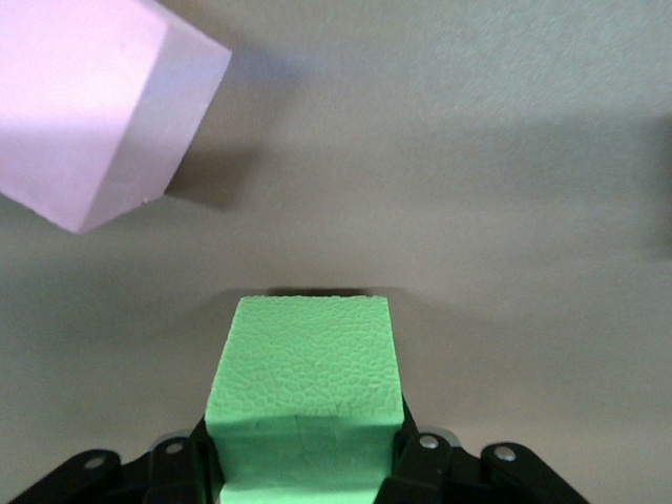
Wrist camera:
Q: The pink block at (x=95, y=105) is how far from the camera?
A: 101 millimetres
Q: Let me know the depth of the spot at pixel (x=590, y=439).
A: 207 millimetres
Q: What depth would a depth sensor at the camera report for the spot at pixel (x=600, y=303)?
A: 182 millimetres
